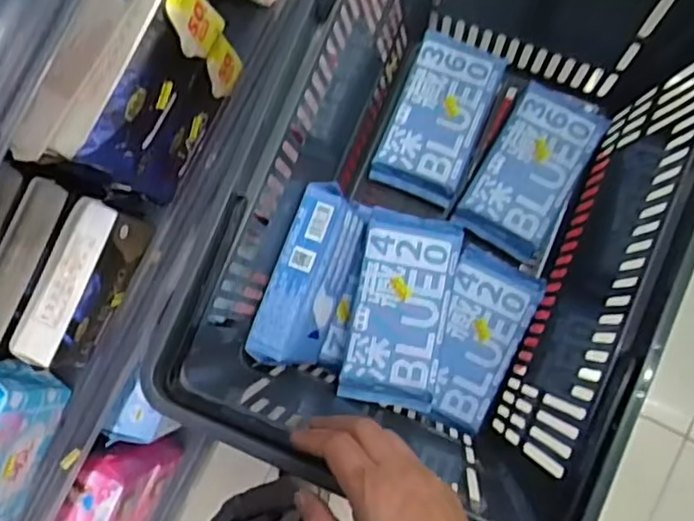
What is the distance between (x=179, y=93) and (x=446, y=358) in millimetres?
341

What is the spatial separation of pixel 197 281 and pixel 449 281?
0.241 metres

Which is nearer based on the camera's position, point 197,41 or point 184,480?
point 197,41

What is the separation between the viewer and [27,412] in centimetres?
58.3

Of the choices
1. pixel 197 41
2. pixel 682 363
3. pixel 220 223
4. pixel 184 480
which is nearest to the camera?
pixel 220 223

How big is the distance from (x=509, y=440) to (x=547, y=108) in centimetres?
32.4

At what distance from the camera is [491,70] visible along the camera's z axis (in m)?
0.654

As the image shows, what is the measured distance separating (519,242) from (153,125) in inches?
13.99

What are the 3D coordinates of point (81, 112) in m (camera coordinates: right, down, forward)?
(-0.198, -0.110, 0.483)

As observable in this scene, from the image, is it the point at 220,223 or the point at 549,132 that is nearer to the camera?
the point at 220,223

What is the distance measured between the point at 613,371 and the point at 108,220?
1.392 feet

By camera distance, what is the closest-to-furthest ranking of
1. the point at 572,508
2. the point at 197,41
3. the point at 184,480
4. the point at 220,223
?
the point at 572,508, the point at 220,223, the point at 197,41, the point at 184,480

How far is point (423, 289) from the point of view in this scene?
59.2 centimetres

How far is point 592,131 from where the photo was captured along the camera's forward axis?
2.097 feet

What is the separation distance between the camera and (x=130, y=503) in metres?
0.842

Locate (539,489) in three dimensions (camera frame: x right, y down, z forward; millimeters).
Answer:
(140, 166, 470)

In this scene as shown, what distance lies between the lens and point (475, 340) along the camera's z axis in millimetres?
621

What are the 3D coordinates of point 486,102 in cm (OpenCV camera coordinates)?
(14.0, -15.8, 65.2)

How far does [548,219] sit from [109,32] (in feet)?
1.393

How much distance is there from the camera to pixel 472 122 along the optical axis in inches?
25.67

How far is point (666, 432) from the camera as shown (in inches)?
45.46

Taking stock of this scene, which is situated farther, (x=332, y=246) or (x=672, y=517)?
(x=672, y=517)

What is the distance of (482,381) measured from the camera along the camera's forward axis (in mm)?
621
